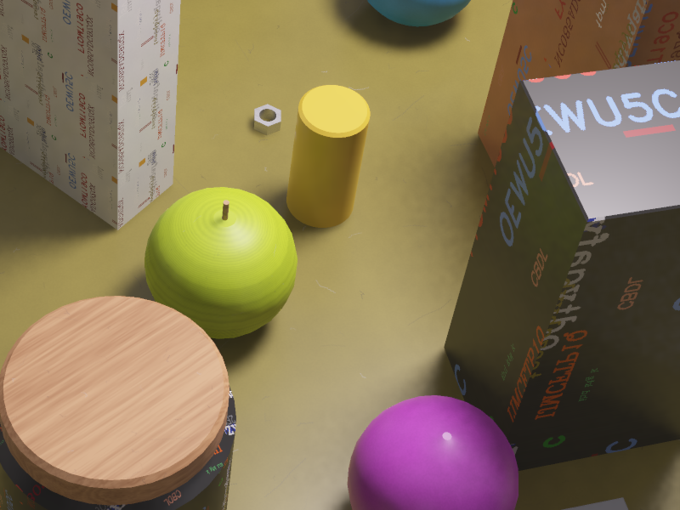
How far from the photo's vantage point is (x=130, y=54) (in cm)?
63.3

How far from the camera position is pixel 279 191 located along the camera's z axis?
737 mm

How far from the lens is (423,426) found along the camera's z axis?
587 millimetres

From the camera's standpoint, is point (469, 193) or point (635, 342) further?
point (469, 193)

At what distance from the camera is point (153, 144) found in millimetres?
693

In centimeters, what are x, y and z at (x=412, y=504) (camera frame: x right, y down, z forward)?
(2.7, 9.2, 57.8)

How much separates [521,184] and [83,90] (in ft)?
0.650

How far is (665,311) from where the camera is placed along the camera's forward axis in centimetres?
58.4

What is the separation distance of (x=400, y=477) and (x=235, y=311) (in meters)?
0.110

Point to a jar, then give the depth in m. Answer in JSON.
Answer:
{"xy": [115, 411], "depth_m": 0.524}

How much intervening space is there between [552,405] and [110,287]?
204 mm

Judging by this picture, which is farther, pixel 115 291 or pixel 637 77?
pixel 115 291

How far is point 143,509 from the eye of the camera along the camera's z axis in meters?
0.522

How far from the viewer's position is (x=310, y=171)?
69.7 cm

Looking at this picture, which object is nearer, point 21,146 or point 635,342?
point 635,342

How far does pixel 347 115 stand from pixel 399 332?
0.325 ft

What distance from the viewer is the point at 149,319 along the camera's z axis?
549 mm

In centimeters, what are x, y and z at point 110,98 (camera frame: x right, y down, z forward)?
(-9.5, -6.5, 64.8)
